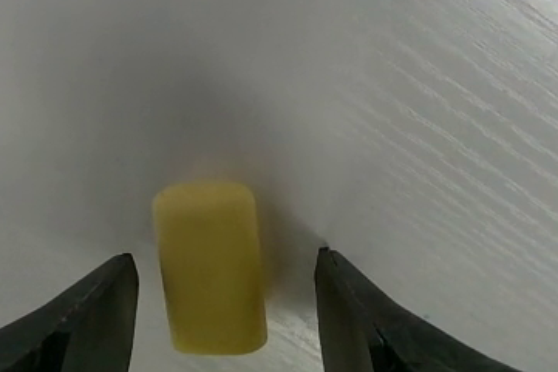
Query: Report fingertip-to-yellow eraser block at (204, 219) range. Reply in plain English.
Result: About 1.5cm straight-line.
